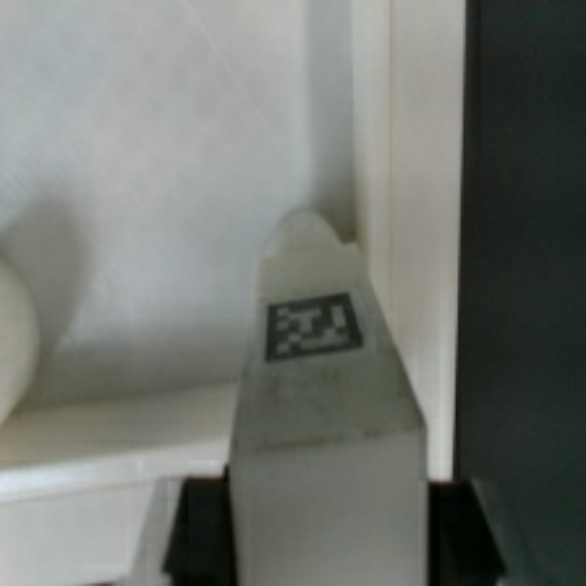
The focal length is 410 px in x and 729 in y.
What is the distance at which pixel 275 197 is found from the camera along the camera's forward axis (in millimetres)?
145

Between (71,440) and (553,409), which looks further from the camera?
(553,409)

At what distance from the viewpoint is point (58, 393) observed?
0.154m

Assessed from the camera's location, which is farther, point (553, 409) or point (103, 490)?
point (553, 409)

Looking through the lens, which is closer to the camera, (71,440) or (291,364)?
(291,364)

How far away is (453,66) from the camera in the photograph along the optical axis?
0.370ft

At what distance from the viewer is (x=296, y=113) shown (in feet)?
0.460

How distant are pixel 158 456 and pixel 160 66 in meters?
0.071

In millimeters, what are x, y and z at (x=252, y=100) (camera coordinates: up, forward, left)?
(36, 139, 15)

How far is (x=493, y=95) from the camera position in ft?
0.472

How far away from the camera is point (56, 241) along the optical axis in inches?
5.72

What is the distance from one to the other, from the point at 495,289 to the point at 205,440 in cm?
11.0

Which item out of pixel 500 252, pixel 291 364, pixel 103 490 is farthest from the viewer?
pixel 500 252

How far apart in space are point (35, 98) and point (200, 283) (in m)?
0.063

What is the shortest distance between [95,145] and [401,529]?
12.5 centimetres

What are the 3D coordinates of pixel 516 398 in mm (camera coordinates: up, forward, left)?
(-25, 164, -87)

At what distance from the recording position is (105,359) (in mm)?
153

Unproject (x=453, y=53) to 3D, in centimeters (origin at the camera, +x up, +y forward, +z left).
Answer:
(3.6, 11.2, -4.2)

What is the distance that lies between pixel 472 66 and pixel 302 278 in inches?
3.14

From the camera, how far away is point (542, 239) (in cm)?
15.3

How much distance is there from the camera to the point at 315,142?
0.142 m

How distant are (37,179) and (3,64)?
2.3 cm

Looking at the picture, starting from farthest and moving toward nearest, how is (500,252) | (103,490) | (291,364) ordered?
(500,252) → (103,490) → (291,364)
